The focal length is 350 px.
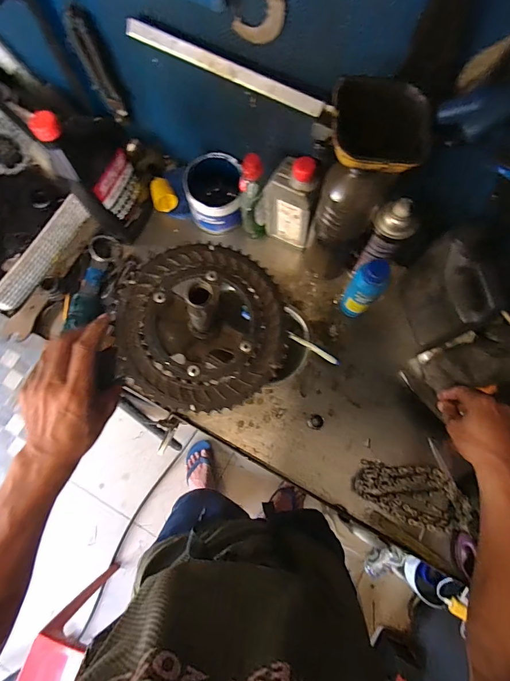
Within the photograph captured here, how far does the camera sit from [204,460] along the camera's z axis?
4.400ft

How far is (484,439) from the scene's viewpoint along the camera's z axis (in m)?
0.43

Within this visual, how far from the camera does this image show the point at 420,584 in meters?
1.04

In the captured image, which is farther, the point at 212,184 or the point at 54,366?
the point at 212,184

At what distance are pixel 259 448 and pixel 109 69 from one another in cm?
65.0

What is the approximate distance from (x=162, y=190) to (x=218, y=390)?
17.85 inches

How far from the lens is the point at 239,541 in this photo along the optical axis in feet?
1.66

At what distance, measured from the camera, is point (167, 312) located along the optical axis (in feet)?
1.30

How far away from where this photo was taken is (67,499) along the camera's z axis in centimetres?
134.3

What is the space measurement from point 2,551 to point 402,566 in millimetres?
1169

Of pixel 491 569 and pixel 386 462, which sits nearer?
pixel 491 569

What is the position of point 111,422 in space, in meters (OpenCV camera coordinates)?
(-0.561, 0.320, 1.381)

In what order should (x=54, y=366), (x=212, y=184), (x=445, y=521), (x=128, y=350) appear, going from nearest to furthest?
(x=54, y=366) → (x=128, y=350) → (x=445, y=521) → (x=212, y=184)

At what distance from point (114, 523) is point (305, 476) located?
1.09 m

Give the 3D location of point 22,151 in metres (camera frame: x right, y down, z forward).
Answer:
(-0.457, -0.371, 0.695)

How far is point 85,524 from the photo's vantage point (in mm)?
1348

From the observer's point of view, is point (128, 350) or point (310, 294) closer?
point (128, 350)

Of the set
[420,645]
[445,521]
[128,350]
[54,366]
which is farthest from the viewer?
[420,645]

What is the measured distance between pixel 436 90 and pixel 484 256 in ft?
0.64

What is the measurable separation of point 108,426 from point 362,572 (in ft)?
3.52

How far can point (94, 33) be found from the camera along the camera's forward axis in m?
0.51

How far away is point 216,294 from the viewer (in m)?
0.41

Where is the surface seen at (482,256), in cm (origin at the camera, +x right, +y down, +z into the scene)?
(27.7, -10.2, 43.0)
